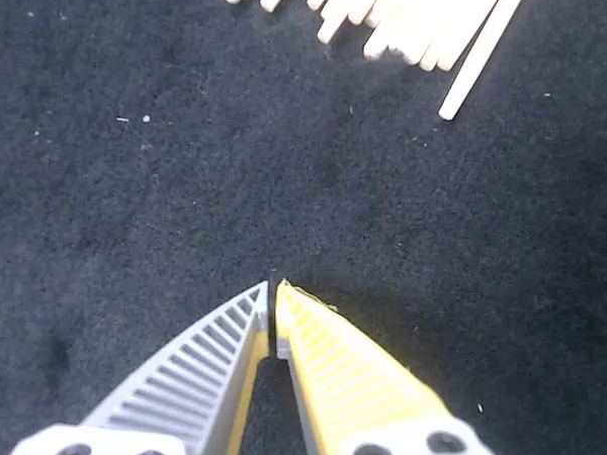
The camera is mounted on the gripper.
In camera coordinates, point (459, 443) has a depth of 3 inches.
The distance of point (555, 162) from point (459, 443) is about 4 inches.
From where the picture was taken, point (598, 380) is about 5 inches away.
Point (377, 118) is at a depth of 6 inches.
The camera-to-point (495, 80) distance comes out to 6 inches.
